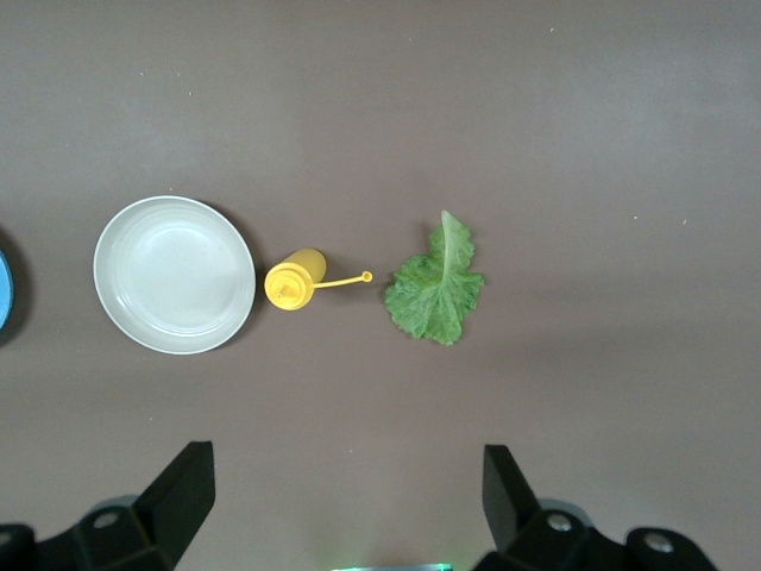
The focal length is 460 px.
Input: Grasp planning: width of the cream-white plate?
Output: 19.3 cm
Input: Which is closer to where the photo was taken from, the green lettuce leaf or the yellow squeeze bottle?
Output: The yellow squeeze bottle
